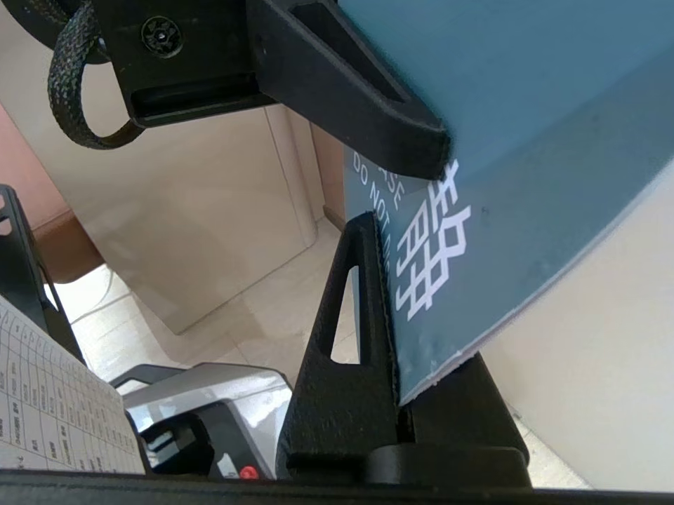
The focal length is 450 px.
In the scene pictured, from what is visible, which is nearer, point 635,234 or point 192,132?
point 635,234

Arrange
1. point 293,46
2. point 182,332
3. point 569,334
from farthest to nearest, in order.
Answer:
point 182,332 → point 569,334 → point 293,46

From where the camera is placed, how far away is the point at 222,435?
29.55 inches

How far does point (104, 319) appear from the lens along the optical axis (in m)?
1.208

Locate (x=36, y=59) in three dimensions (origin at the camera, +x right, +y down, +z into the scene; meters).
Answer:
(-0.383, -0.247, 0.563)

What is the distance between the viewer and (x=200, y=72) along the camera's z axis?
113 mm

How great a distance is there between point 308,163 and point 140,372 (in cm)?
55.9

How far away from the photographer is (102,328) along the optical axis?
1.197 metres

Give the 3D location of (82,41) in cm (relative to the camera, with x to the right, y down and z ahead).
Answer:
(-6.7, -5.5, 11.6)

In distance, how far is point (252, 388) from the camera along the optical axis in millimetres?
778

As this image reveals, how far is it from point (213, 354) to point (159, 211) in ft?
1.390

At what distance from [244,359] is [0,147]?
2.172 feet

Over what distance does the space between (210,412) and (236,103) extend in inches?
29.62

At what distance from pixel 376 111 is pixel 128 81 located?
6.8 cm

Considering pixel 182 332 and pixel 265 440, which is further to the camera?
pixel 182 332

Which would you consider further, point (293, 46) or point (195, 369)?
point (195, 369)

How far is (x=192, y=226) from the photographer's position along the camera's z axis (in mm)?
904

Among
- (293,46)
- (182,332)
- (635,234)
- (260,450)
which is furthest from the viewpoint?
(182,332)

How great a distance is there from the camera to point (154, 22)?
0.101 meters

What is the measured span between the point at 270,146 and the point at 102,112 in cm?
31.9

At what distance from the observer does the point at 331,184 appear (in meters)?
1.026

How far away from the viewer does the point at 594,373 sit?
1.829ft

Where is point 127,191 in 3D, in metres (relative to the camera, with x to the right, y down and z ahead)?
(-0.361, -0.105, 0.766)
